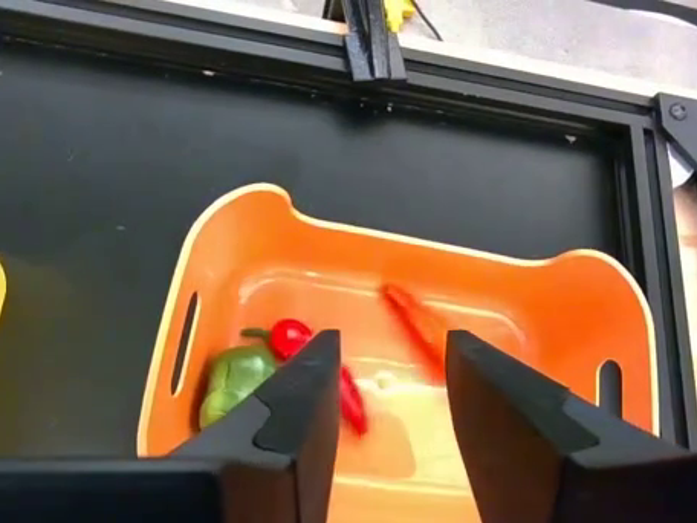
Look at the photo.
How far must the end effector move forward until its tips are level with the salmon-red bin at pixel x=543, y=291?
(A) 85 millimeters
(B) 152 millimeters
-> A
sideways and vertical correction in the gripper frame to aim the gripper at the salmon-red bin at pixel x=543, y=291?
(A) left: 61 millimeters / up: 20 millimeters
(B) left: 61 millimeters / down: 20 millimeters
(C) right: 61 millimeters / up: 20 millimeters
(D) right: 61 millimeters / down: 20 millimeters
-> D
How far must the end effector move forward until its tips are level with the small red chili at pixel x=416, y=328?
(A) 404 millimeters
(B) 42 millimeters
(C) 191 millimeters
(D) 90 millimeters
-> D
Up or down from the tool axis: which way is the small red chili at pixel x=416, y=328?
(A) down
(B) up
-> A
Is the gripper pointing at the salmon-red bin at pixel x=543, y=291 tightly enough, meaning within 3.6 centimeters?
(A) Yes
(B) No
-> B
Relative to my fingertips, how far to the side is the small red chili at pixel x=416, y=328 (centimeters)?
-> Right: 1.3 centimeters.
